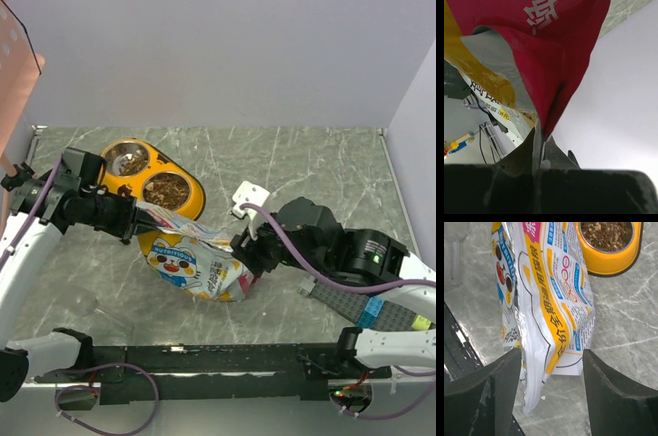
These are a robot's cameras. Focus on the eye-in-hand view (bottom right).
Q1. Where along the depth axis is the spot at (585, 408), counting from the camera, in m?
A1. 0.433 meters

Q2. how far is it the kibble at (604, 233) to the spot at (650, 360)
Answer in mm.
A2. 329 millimeters

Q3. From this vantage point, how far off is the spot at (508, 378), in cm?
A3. 11.3 centimeters

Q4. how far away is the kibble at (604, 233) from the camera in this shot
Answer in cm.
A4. 46.4 centimeters

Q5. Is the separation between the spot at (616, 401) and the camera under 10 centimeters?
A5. yes

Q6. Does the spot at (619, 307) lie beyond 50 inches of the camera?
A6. no

